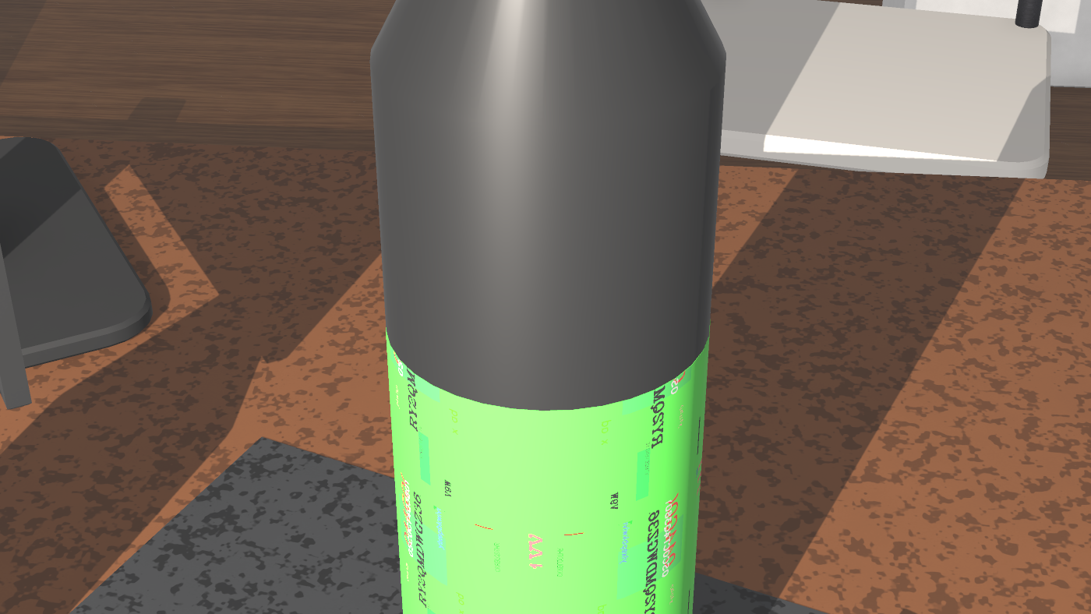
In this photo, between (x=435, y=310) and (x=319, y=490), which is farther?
(x=319, y=490)

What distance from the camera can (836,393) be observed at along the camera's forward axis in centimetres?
68.7

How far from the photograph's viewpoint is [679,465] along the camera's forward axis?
0.437m

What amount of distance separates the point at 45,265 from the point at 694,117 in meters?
0.463

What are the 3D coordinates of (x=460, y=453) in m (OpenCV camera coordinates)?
(-0.022, 0.038, 0.420)

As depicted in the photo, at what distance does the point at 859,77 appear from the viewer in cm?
184.3

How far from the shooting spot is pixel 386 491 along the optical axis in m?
0.629

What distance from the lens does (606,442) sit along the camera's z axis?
41.4cm

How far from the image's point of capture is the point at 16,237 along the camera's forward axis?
78.3cm

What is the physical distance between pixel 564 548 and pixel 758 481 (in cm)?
22.1

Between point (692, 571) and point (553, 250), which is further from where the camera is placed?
point (692, 571)

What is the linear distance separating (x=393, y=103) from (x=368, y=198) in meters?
0.458

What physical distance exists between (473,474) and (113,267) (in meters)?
0.387

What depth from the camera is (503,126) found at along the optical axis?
0.367 m

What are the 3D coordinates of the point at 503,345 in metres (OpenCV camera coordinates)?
(-0.010, 0.009, 0.398)

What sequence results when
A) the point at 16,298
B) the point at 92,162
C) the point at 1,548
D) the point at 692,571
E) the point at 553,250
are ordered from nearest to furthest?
the point at 553,250 < the point at 692,571 < the point at 1,548 < the point at 16,298 < the point at 92,162

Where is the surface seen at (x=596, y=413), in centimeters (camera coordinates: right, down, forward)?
(1.3, 2.7, 40.8)

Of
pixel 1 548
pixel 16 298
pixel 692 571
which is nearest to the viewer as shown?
pixel 692 571

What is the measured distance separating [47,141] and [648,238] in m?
0.570

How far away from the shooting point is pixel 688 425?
43.3 cm

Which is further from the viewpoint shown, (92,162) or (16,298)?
(92,162)

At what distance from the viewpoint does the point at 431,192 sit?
38.5 cm

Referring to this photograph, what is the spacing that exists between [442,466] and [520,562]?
33mm
